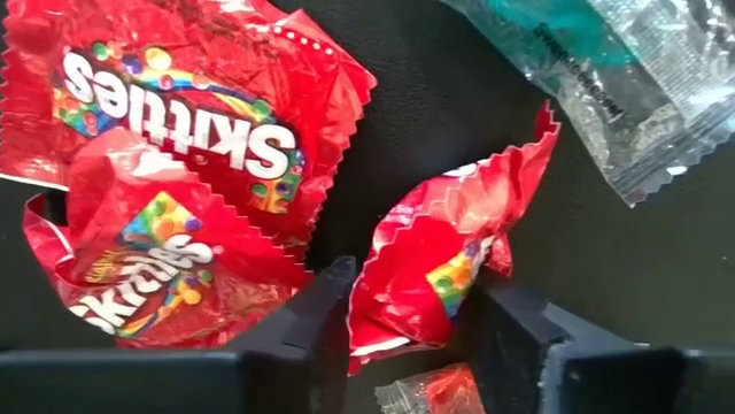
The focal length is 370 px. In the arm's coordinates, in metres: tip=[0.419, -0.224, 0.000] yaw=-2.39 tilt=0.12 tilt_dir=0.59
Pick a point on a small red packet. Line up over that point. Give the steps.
Small red packet: pixel (442, 270)
Spot straight below the gripper: (411, 270)
Gap right in the picture ≈ 0.007 m
Gap up in the picture ≈ 0.015 m
Picture right, in the arm's axes = (cos(yaw), sin(yaw)) = (cos(-2.39), sin(-2.39)) = (-0.731, -0.683)
Picture up, in the arm's axes = (-sin(yaw), cos(yaw)) = (0.683, -0.731)
Move = gap right × picture right + gap up × picture up = 0.007 × (-0.731, -0.683) + 0.015 × (0.683, -0.731) = (0.005, -0.016) m
Target = tip + move = (0.419, -0.224) + (0.005, -0.016) = (0.424, -0.240) m
Length of the move = √(0.005² + (-0.016)²) = 0.017 m
Already lined up (within 0.02 m)? 0.017 < 0.02, so yes
